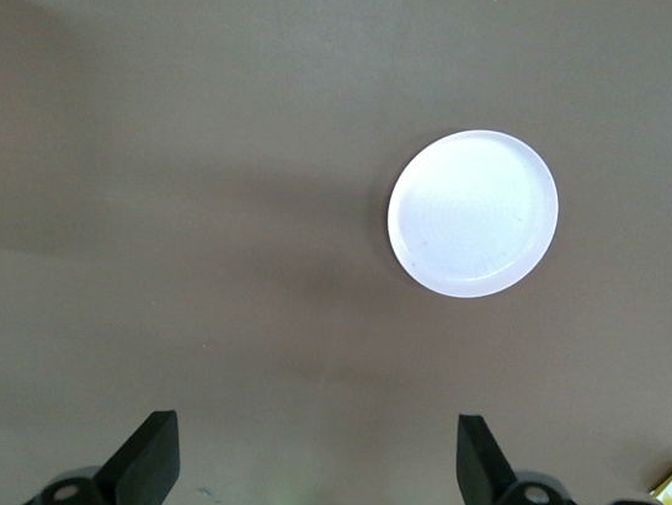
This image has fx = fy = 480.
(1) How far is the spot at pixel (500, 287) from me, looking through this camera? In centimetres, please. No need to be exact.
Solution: 54
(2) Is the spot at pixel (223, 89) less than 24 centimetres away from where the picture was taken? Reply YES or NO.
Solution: NO.
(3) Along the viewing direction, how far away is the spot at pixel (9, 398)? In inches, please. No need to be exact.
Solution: 24
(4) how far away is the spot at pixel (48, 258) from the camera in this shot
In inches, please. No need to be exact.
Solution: 22
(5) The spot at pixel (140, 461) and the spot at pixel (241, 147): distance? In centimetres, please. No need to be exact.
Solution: 42
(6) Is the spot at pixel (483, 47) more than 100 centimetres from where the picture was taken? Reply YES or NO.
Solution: NO.
